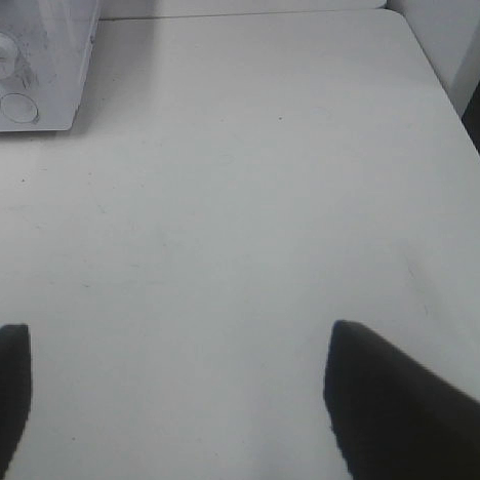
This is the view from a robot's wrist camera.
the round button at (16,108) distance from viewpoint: 19.7 inches
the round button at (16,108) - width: 1.4 inches
